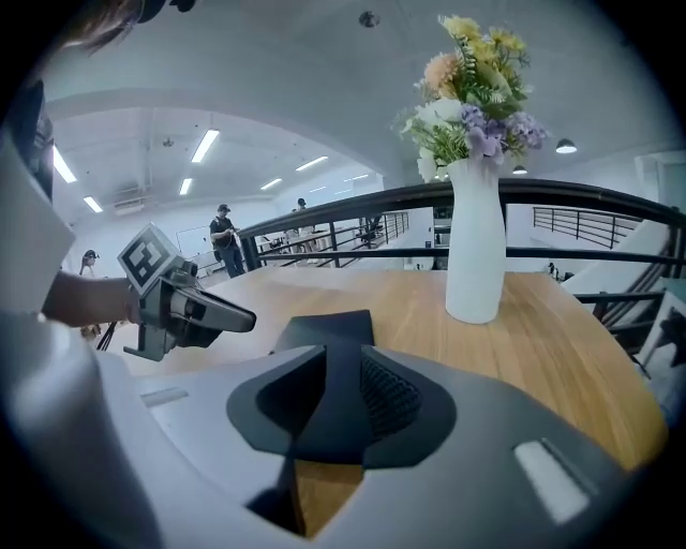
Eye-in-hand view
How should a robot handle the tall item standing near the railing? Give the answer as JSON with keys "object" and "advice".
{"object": "white vase with flowers", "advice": "Grip the body of the vase gently, keep it upright, move slowly because it is top-heavy, and avoid crushing the flowers or knocking it against the railing."}
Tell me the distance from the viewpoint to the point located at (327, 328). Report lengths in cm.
23.6 centimetres
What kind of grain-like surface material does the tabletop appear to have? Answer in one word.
Wood
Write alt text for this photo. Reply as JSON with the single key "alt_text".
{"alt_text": "Fisheye view over a gripper toward a wooden table beside a dark railing, with a tall white vase of mixed flowers and people in the background."}
